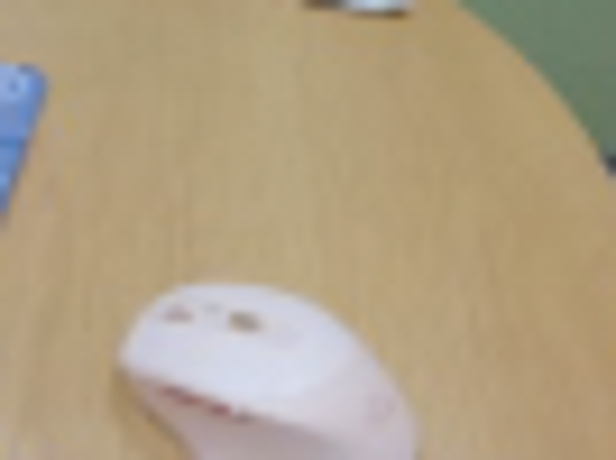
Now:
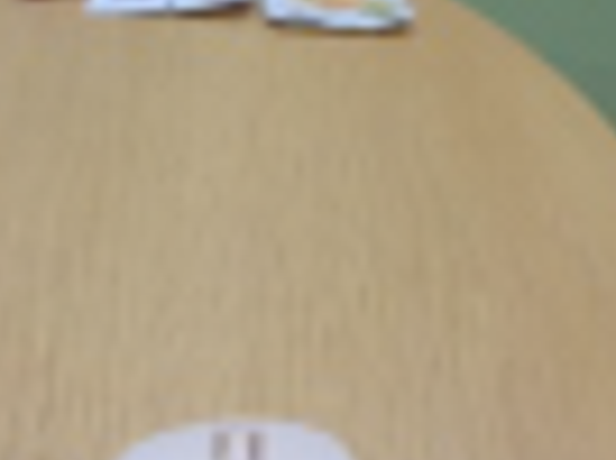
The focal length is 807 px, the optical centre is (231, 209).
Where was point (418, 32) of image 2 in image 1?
[416, 16]
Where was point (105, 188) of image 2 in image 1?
[202, 106]
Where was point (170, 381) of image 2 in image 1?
[268, 225]
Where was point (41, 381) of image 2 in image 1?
[182, 221]
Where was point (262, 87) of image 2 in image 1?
[303, 46]
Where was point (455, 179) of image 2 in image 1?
[444, 118]
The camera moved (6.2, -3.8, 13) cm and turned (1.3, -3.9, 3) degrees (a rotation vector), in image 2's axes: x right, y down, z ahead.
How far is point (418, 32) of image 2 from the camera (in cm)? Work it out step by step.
In image 1: (416, 16)
Lens distortion: too large to triangulate
Estimated depth ≈ 44.3 cm
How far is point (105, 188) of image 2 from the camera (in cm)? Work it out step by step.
In image 1: (202, 106)
Lens distortion: small
With the camera's turn undone = (202, 106) rotated by (-1.3, 3.9, -3) degrees = (252, 125)
Parallax in x = 252 − 105 = 147 px
Pixels from centre = 252 − 231 = 21 px
Depth = (focal length × move right − pixels from centre × move ahead) ÷ parallax = (807 × 6.2 − 21 × 13) ÷ 147 = (5003.4 − 273) ÷ 147 = 4730.4 ÷ 147 = 32.2 cm
